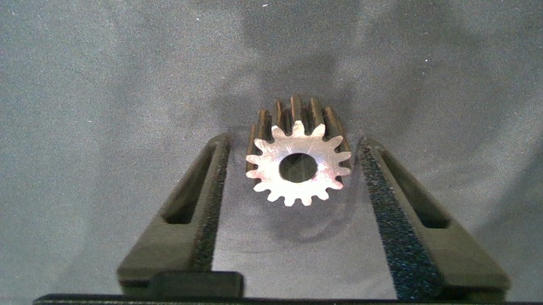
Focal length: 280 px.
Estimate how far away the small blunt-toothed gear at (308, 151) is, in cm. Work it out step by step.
Actual span ≈ 3.8 cm
Opposite edges: (247, 151), (349, 151)
Apparent span = 349 - 247 = 102 px
Depth = focal length · actual span / apparent span = 280 · 3.8 / 102 = 10.4 cm
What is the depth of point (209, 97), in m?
0.12
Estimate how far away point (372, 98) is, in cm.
11.6
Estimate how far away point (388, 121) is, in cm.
12.2
